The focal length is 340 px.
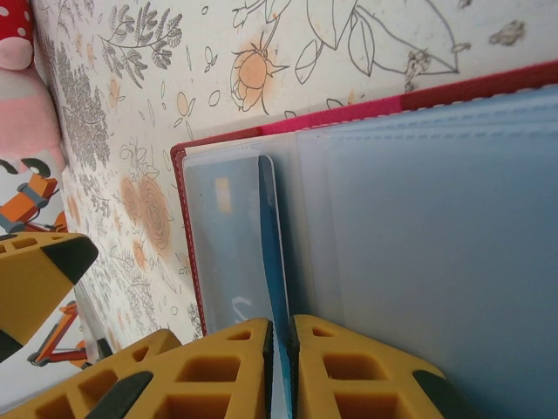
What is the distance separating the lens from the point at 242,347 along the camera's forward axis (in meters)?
0.072

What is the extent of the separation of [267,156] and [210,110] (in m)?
0.042

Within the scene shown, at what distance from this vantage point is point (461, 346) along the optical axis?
0.064 m

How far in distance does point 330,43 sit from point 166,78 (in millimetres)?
90

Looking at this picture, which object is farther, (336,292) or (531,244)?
(336,292)

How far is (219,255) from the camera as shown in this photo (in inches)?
4.79

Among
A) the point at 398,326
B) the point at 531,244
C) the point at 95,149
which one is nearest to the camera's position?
the point at 531,244

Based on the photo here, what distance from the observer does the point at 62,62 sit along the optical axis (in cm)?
29.4

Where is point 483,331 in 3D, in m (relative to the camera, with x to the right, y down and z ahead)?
(0.036, 0.022, 0.060)

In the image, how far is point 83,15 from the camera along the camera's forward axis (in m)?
0.217

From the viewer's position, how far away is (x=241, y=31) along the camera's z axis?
0.323 ft

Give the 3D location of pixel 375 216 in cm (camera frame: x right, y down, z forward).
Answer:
(2.0, 0.2, 7.3)

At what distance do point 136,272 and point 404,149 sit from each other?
0.231 metres

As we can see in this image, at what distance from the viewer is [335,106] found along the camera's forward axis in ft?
0.258

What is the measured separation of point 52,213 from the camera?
56.1 centimetres

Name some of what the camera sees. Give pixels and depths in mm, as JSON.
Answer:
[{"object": "teal credit card", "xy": [271, 236], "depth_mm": 95}]

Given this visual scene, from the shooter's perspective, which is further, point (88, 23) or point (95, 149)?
point (95, 149)

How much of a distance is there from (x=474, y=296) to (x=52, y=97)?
1.418 feet
